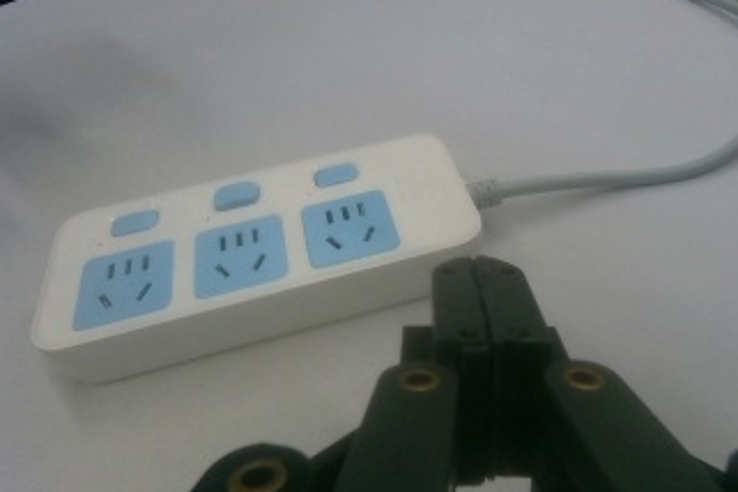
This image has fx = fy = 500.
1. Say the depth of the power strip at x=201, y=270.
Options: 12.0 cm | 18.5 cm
18.5 cm
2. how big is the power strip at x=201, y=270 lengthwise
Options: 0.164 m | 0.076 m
0.164 m
